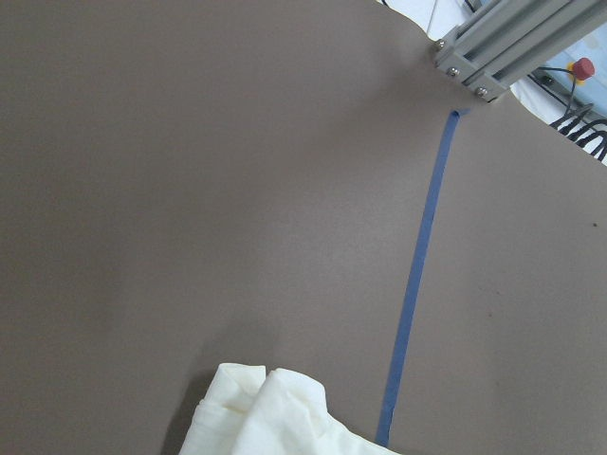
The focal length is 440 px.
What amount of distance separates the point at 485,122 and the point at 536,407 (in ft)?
0.792

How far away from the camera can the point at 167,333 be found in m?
0.240

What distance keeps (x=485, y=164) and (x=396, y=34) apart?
0.135 metres

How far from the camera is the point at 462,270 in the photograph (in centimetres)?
34.2

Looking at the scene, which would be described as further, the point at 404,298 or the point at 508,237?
the point at 508,237

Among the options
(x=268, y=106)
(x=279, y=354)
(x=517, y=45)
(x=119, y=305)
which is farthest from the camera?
(x=517, y=45)

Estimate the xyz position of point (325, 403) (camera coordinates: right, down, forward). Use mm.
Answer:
(13, 105, 267)

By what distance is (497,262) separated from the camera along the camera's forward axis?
36.0 cm

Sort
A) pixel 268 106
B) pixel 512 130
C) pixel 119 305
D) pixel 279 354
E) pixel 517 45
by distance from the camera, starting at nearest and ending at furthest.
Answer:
pixel 119 305
pixel 279 354
pixel 268 106
pixel 517 45
pixel 512 130

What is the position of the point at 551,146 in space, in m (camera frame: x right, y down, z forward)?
(0.243, -0.082, 0.432)

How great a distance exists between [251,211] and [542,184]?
0.288 metres

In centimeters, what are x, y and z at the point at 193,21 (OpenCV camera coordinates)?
(-7.5, -14.1, 29.8)

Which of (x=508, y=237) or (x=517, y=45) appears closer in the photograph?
(x=517, y=45)

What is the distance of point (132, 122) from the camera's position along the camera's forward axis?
0.861 ft

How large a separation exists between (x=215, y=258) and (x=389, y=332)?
0.420ft

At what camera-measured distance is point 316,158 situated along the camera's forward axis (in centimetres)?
31.1

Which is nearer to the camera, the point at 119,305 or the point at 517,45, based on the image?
the point at 119,305

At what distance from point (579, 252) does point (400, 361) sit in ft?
0.752

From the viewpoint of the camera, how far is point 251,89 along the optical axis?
304 millimetres

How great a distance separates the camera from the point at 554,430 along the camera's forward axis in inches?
13.35

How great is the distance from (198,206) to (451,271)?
0.642ft

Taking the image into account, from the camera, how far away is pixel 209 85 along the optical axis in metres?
0.290

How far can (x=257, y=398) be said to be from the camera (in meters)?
0.228
